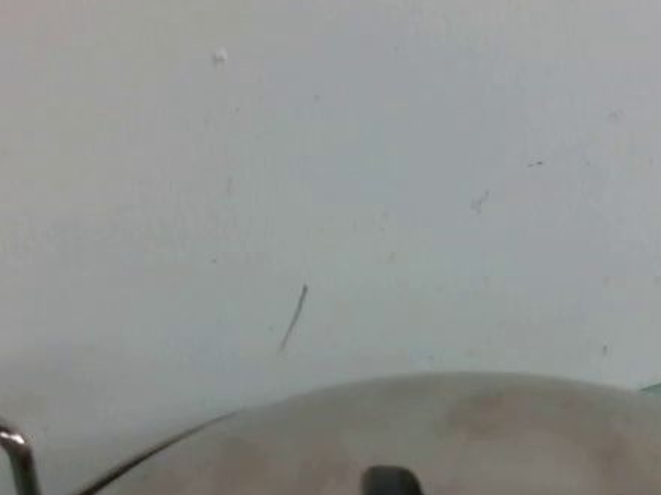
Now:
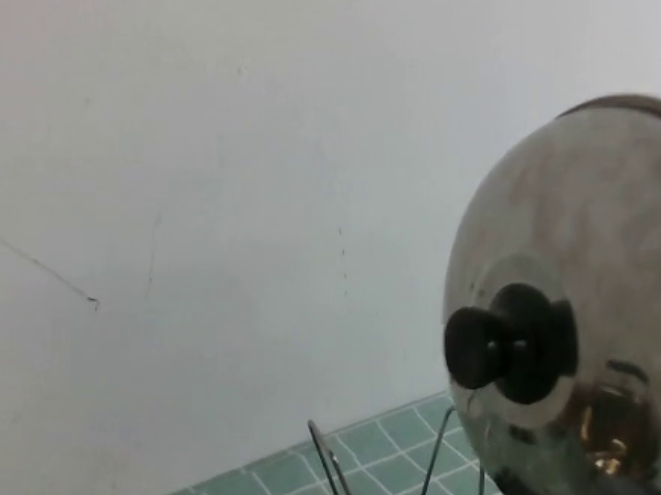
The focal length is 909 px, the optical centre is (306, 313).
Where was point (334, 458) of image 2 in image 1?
out of view
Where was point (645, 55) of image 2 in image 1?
out of view
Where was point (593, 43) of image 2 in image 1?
out of view
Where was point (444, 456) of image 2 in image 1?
out of view
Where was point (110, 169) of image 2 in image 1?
out of view
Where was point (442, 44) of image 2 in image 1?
out of view
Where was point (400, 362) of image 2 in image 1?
out of view
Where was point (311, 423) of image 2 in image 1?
out of view
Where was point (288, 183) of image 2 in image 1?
out of view
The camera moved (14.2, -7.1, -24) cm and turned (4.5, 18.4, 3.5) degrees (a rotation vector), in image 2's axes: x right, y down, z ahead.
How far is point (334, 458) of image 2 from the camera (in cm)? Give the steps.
Match in image 1: out of view, so can't triangulate
Estimated depth ≈ 75.8 cm
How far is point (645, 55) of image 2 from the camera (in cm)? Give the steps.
Match in image 1: out of view, so can't triangulate
Estimated depth ≈ 75.4 cm
